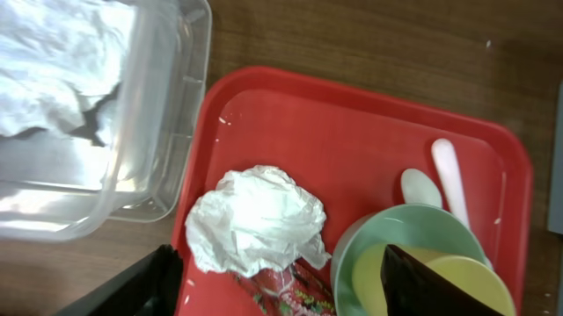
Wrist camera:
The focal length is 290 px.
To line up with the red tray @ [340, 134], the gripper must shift right.
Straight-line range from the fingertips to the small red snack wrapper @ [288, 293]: 15cm.
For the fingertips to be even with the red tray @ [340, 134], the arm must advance 16cm.
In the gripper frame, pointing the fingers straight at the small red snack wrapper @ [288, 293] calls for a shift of 1cm to the right and 13cm down.
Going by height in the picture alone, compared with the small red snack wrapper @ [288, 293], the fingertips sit higher.
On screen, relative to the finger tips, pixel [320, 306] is lower.
